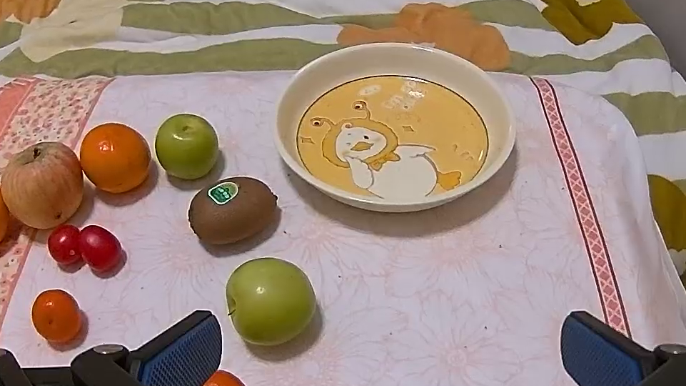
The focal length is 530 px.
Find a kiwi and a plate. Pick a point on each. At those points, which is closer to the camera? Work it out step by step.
Kiwi: pixel (226, 213), depth: about 36.0 cm
Plate: pixel (385, 126), depth: about 46.2 cm
Comparison: 36.0 < 46.2
Closer to the camera: kiwi
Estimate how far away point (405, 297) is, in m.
0.359
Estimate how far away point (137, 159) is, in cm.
39.5
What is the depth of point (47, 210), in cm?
35.7
